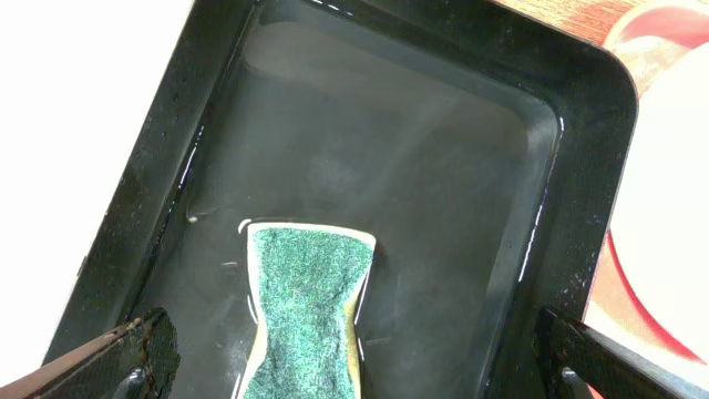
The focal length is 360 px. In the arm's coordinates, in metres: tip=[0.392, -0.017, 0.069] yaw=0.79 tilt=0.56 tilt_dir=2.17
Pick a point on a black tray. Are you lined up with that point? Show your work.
Black tray: at (417, 122)
Where the gripper would land: (336, 295)
Offset right in the image: about 0.041 m
Offset up in the image: about 0.081 m
Image right, in the arm's axes = (cos(yaw), sin(yaw)) = (cos(0.79), sin(0.79)) = (0.704, 0.710)
Image up, in the arm's axes = (-sin(yaw), cos(yaw)) = (-0.710, 0.704)
Move = offset right * image right + offset up * image up = 0.041 * (0.704, 0.710) + 0.081 * (-0.710, 0.704) = (-0.029, 0.086) m
Goal = tip + move = (0.392, -0.017) + (-0.029, 0.086) = (0.363, 0.069) m
Length of the move = sqrt((-0.029)^2 + 0.086^2) = 0.091 m
Lined up (within 0.02 m)? 0.091 >= 0.02, so no
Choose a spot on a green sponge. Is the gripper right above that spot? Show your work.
Green sponge: at (308, 258)
Where the gripper would land: (336, 295)
Offset right in the image: about -0.012 m
Offset up in the image: about 0.015 m
Image right, in the arm's axes = (cos(yaw), sin(yaw)) = (cos(0.79), sin(0.79)) = (0.704, 0.710)
Image up, in the arm's axes = (-sin(yaw), cos(yaw)) = (-0.710, 0.704)
Move = offset right * image right + offset up * image up = -0.012 * (0.704, 0.710) + 0.015 * (-0.710, 0.704) = (-0.019, 0.002) m
Goal = tip + move = (0.392, -0.017) + (-0.019, 0.002) = (0.373, -0.015) m
Length of the move = sqrt((-0.019)^2 + 0.002^2) = 0.019 m
Lined up (within 0.02 m)? 0.019 < 0.02, so yes
